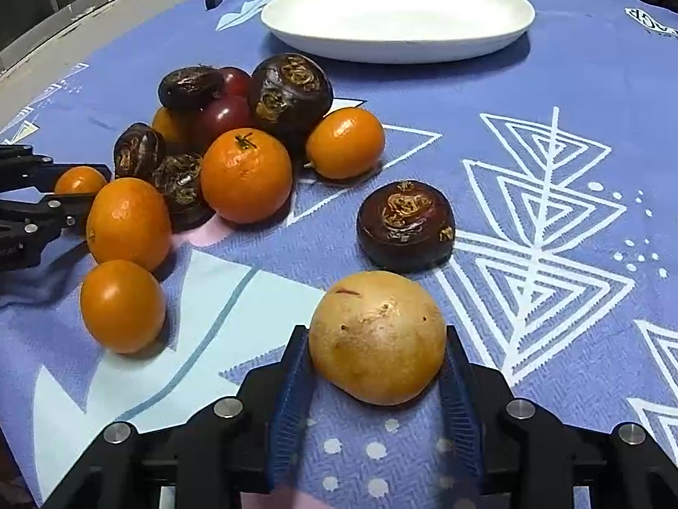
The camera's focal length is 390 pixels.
### To bring the camera into contact with one of the dark brown fruit near (406, 232) or the tan round fruit near (379, 330), which needs less travel?
The tan round fruit.

### Which way would a fan aimed from the smooth orange near (247, 178) at the tan round fruit near (379, 330) push the air, right or left as seen by the camera?
Right.

### Would the smooth orange near (247, 178) have to move rightward in the image to sit directly above or below the dark brown fruit near (406, 232)?
Yes.

